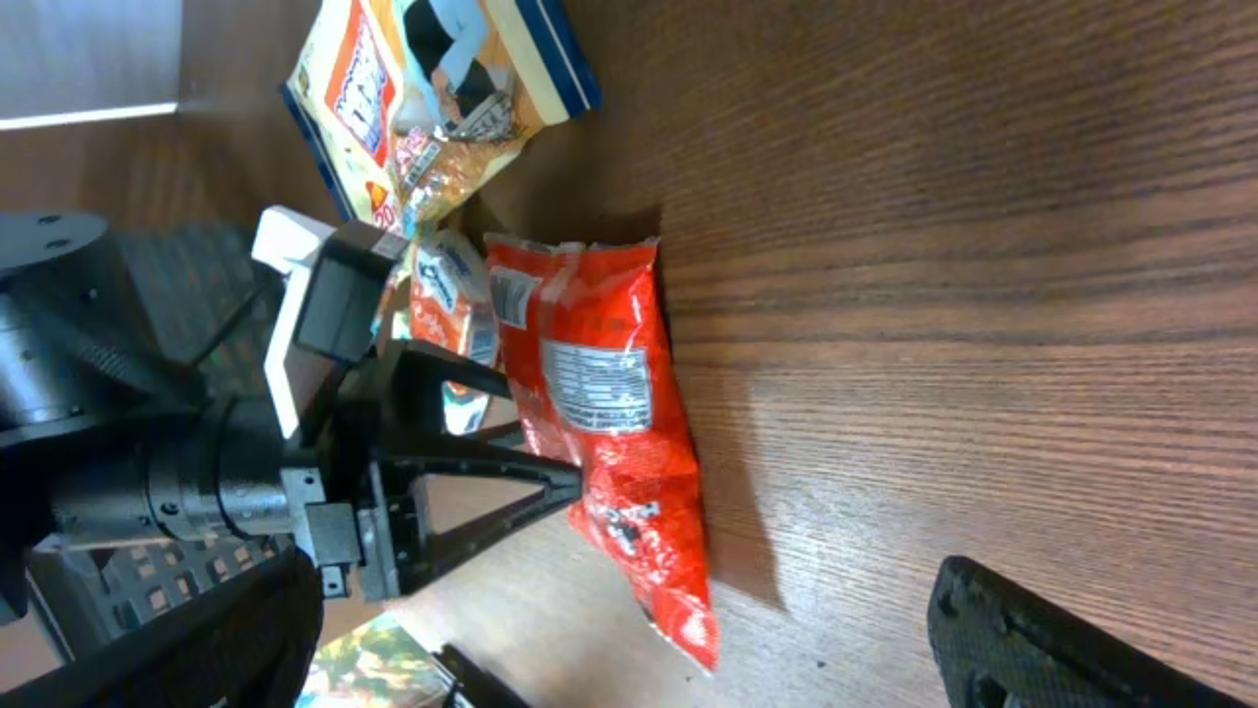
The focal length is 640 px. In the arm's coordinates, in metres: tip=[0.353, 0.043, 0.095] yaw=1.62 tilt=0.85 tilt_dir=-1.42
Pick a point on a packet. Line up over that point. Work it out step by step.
Packet: pixel (612, 433)
Spot straight below the gripper: (949, 359)
Gap right in the picture ~ -0.095 m
Gap up in the picture ~ -0.061 m
Picture right, in the arm's axes = (cos(yaw), sin(yaw)) = (cos(1.62), sin(1.62)) = (-0.049, 0.999)
Picture up, in the arm's axes = (-sin(yaw), cos(yaw)) = (-0.999, -0.049)
Move = gap right * picture right + gap up * picture up = -0.095 * (-0.049, 0.999) + (-0.061) * (-0.999, -0.049) = (0.066, -0.092) m
New position = tip + move = (0.353, 0.043) + (0.066, -0.092) = (0.419, -0.049) m
Length of the move = sqrt(0.066**2 + (-0.092)**2) = 0.113 m
Already lined up (within 0.02 m)? 0.113 >= 0.02, so no
